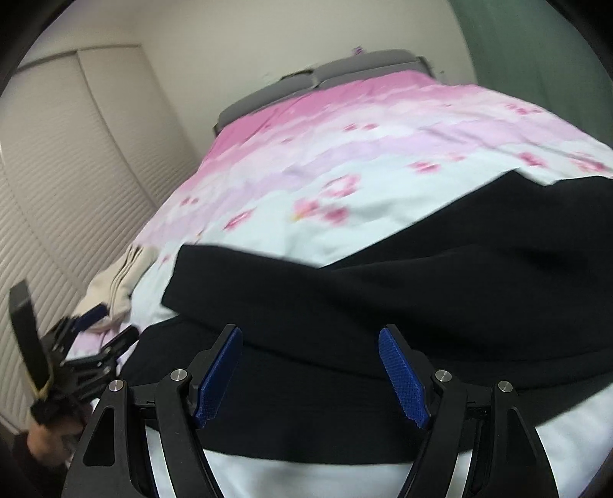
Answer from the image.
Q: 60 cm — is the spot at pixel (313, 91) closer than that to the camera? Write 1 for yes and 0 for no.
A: 0
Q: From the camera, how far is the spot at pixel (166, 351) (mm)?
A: 282 mm
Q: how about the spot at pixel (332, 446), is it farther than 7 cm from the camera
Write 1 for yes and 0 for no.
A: 1
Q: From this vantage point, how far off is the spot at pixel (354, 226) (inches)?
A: 12 in
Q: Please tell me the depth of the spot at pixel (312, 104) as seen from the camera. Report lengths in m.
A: 1.14 m
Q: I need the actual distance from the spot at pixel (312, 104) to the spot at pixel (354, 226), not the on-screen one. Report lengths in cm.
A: 121 cm
